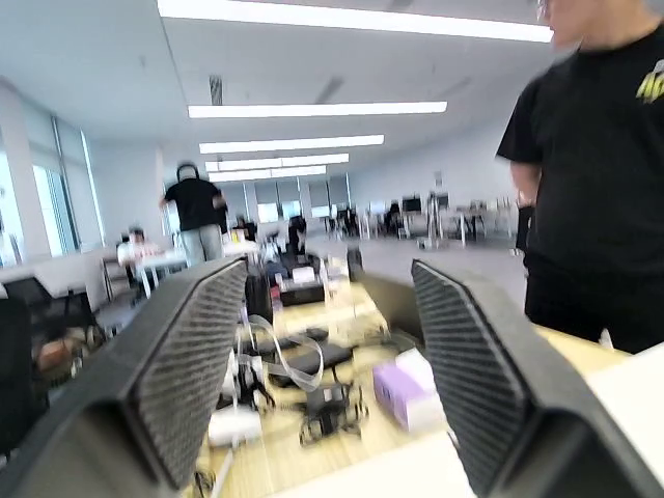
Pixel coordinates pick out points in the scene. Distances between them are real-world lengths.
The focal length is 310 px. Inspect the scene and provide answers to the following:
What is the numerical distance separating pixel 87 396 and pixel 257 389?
2.167ft

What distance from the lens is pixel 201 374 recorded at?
72 millimetres

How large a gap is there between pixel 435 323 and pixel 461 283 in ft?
0.047

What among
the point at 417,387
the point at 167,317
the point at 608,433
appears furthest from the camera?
the point at 417,387

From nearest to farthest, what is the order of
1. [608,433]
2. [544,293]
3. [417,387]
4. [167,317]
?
[608,433], [167,317], [417,387], [544,293]

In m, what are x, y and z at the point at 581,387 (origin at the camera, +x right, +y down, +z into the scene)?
(0.040, 0.021, 0.050)

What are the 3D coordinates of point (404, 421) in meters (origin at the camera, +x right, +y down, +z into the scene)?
(0.130, 0.290, 0.555)

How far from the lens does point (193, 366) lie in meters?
0.069

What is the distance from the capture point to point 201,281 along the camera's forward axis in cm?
7.4

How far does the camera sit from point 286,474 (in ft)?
1.673

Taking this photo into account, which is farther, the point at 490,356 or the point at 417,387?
the point at 417,387

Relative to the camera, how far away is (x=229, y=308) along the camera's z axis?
0.087 metres

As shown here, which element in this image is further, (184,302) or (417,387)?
(417,387)

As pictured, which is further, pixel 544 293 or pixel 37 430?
pixel 544 293

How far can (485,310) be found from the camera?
64 mm

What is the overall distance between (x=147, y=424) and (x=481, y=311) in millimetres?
67

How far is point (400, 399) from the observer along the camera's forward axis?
0.572 meters

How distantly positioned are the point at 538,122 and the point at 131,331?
3.562 ft

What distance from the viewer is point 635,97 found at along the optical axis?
68.3cm

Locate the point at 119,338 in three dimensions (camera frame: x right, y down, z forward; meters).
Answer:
(-0.041, 0.016, 0.061)

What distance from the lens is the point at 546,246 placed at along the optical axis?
0.907 m

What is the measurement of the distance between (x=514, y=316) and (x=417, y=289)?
3.2 centimetres
